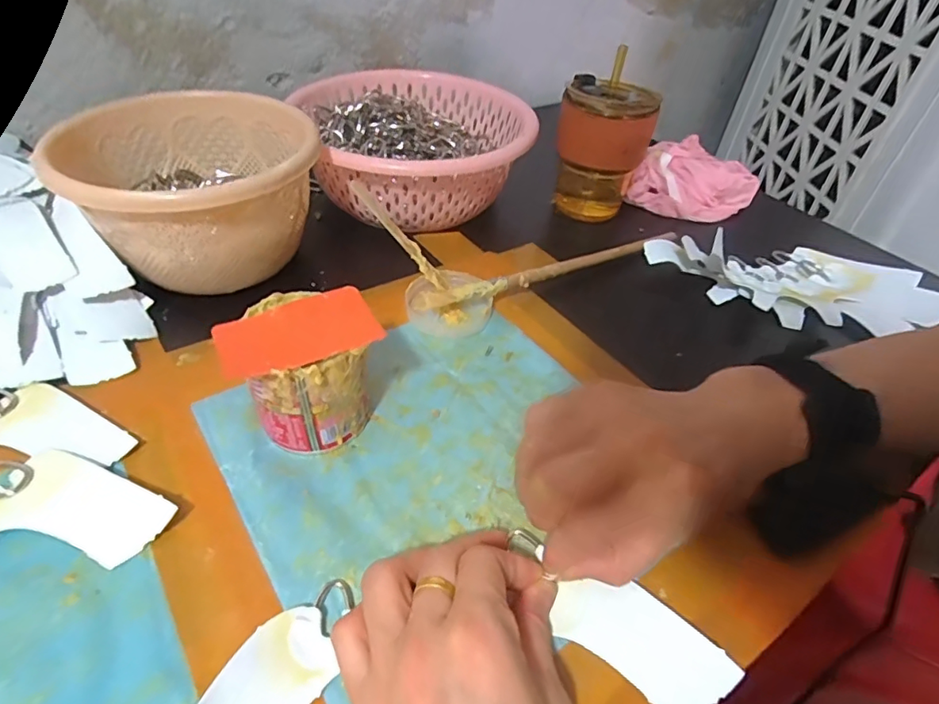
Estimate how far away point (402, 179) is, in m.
0.482
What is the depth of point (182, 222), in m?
0.359
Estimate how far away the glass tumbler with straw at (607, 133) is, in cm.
50.6
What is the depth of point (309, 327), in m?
0.276
